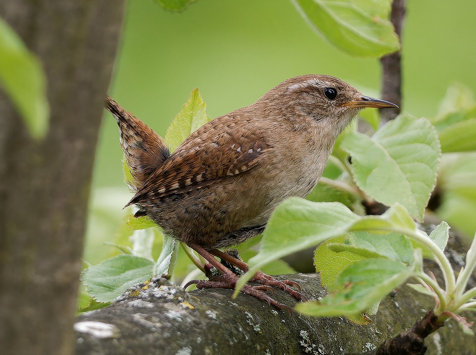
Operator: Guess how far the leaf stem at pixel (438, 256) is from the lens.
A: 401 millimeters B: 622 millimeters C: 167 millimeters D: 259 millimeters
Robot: C
